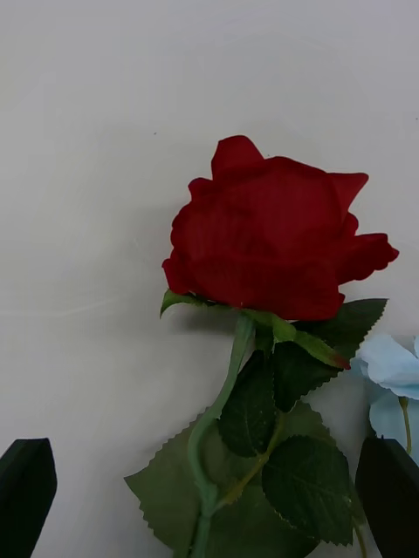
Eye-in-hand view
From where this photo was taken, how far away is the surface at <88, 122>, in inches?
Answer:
about 6.8 inches
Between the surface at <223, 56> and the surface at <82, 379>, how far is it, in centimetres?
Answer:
about 18.5 centimetres
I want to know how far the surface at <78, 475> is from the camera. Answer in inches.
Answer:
about 6.2 inches
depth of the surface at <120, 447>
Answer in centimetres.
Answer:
about 16.2 centimetres
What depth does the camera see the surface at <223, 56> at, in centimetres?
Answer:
about 18.6 centimetres
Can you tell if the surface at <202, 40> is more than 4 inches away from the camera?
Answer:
yep
